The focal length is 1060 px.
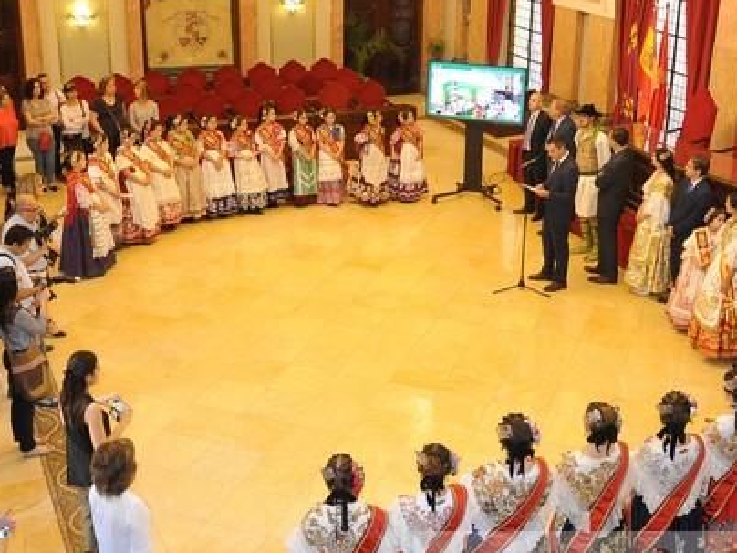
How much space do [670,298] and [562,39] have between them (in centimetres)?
667

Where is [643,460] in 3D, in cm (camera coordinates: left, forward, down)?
(-136, 528, 91)

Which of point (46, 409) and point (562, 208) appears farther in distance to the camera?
point (562, 208)

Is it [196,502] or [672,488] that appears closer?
[672,488]

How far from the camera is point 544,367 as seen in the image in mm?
8652

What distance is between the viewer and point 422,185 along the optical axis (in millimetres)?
12761

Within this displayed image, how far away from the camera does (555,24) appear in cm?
1508

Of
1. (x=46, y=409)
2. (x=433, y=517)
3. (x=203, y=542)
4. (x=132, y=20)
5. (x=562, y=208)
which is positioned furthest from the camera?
(x=132, y=20)

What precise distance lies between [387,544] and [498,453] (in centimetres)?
270

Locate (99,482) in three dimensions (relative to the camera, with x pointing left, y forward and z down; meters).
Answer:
(1.17, 4.69, 0.89)

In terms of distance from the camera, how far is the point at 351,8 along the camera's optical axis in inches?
696

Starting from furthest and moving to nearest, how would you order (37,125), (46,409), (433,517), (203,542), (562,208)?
(37,125)
(562,208)
(46,409)
(203,542)
(433,517)

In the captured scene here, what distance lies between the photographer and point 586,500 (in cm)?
521

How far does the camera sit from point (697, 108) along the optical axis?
12167 mm

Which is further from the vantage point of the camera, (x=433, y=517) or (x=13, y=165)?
(x=13, y=165)

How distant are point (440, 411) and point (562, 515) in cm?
273

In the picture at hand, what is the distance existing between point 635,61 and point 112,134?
6322 millimetres

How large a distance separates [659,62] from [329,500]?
27.8 feet

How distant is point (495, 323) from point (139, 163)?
13.6ft

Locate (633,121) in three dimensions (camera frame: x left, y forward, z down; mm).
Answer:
(-3115, 12284, -1822)

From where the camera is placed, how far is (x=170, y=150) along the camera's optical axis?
1138 cm

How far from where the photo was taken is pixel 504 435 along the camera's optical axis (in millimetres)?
4959

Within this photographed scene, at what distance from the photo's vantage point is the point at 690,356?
8.92 meters
